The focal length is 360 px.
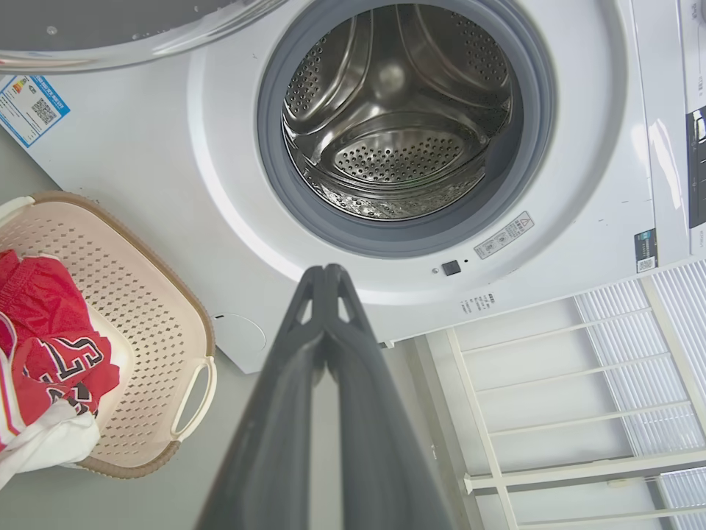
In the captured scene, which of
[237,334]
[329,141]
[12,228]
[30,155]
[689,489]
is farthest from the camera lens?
[689,489]

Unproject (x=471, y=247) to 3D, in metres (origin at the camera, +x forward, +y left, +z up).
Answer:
(0.519, -0.165, 0.024)

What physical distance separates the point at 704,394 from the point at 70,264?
1867 millimetres

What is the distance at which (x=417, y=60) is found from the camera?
2.281 feet

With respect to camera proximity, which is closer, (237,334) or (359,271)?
(359,271)

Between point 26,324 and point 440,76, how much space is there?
30.30 inches

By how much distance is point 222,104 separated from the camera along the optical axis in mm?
421

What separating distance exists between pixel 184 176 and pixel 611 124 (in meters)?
0.512

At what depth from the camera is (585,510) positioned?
1401 mm

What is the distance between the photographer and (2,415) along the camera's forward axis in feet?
0.833

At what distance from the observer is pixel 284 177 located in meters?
0.475

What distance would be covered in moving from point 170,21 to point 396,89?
60.4 cm

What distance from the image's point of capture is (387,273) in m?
0.558

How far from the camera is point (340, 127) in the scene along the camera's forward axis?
79.0 cm

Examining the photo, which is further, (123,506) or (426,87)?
(426,87)

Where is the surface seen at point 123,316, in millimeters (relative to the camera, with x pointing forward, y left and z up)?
(515, 343, -77)

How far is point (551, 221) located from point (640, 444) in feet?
4.569

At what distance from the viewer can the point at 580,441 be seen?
57.20 inches

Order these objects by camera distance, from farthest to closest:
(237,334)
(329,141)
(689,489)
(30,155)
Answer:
(689,489) → (329,141) → (237,334) → (30,155)

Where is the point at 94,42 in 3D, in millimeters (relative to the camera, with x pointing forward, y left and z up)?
(227, 179, 154)

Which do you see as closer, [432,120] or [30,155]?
[30,155]

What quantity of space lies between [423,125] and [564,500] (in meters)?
1.554

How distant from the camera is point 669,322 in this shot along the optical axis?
1342 mm
